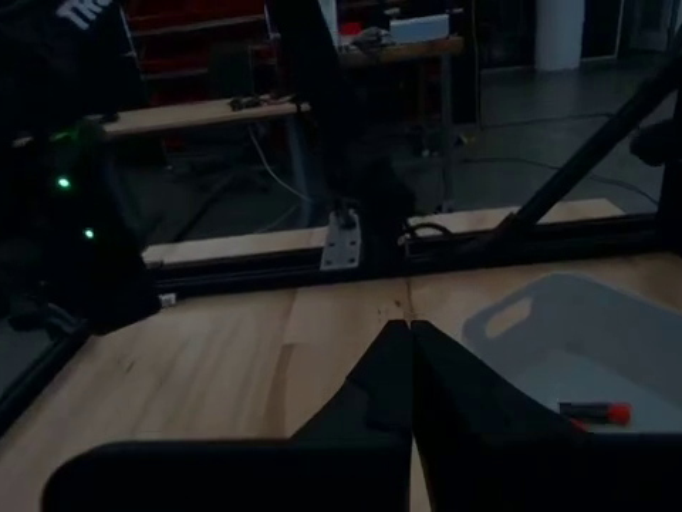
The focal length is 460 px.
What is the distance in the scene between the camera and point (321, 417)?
6.3 cm

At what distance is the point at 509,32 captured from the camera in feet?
15.16

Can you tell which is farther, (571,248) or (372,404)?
(571,248)

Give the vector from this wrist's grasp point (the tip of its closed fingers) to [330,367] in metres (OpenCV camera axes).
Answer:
(-0.027, 0.090, 0.344)

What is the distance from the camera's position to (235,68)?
130.87 inches

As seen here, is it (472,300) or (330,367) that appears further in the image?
(472,300)

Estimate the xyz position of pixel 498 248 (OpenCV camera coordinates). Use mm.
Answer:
(200, -10, 574)

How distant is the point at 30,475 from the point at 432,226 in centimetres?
50.7

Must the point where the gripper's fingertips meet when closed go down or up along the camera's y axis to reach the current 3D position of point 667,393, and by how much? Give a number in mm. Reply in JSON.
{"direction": "down", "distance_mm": 89}

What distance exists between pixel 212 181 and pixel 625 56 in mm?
4389

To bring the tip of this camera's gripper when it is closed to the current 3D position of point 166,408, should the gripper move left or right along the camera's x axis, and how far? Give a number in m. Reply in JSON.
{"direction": "left", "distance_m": 0.179}

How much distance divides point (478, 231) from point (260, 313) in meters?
0.31

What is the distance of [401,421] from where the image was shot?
0.199 ft

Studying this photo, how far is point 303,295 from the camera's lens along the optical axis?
0.58m

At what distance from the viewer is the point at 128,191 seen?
3322mm

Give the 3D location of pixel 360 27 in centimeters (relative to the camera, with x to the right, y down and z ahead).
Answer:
(10.9, -126.3, 254.9)

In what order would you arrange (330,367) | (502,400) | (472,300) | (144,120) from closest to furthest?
1. (502,400)
2. (330,367)
3. (472,300)
4. (144,120)

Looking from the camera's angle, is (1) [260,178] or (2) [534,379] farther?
(1) [260,178]

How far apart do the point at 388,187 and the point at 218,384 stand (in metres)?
0.28

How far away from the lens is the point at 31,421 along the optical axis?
0.45 m

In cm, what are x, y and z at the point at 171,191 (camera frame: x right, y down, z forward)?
(-135.4, -51.6, 377.3)

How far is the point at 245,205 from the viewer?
10.826 feet

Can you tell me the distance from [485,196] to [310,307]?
2444 mm

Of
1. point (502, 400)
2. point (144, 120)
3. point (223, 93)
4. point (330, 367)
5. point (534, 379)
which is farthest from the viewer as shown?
point (223, 93)

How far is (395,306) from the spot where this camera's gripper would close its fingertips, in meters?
0.43

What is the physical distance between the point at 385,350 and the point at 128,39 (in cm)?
421.6

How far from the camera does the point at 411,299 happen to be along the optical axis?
21.14 inches
